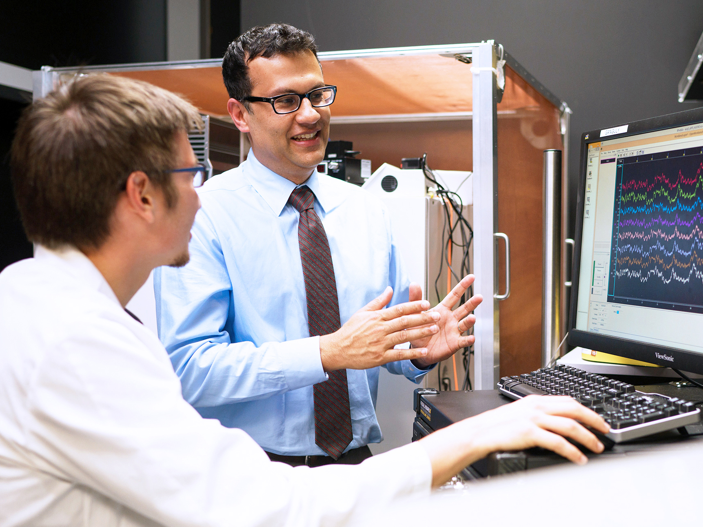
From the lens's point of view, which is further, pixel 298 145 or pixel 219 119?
pixel 219 119

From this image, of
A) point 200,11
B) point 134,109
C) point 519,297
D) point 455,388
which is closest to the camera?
point 134,109

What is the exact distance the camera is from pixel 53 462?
630 mm

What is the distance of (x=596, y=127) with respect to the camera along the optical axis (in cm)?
327

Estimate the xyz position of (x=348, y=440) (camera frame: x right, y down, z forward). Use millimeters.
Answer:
(-7, 406, 1350)

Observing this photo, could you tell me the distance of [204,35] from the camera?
3.85 meters

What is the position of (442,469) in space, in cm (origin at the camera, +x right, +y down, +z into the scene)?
(11, 25, 72)

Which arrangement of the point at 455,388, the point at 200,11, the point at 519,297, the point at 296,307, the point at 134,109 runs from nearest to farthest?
the point at 134,109, the point at 296,307, the point at 519,297, the point at 455,388, the point at 200,11

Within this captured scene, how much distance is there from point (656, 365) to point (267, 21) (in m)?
3.57

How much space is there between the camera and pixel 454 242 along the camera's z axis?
2.45m

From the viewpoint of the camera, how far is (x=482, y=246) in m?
1.52

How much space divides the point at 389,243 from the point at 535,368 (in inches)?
33.8

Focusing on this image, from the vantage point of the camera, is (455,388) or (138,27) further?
(138,27)

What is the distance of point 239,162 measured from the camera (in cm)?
272

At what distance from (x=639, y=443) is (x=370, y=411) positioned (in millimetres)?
807

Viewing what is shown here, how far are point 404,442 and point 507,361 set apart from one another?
601mm

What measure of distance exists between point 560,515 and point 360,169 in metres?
2.26

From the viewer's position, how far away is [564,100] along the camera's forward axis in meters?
3.26

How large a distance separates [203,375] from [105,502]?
1.84 feet

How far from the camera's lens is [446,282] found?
240 centimetres

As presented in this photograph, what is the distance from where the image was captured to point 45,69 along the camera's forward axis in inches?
84.3

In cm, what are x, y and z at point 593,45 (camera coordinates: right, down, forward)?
(132, -120, 320)

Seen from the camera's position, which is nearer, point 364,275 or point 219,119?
point 364,275
